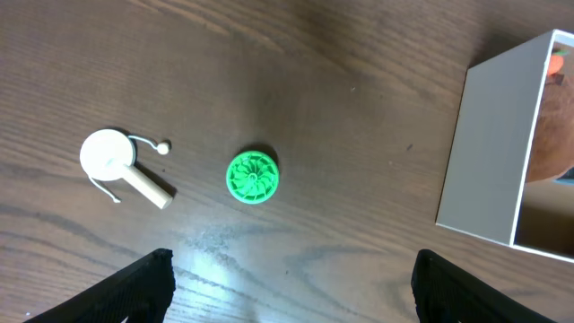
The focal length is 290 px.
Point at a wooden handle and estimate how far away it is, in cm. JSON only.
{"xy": [132, 175], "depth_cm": 28.4}
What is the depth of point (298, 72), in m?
0.319
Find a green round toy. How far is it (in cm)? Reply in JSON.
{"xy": [252, 170], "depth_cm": 28.7}
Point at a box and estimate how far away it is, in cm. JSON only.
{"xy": [481, 200], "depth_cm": 27.4}
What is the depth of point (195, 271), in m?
0.303
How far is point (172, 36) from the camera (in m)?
0.305
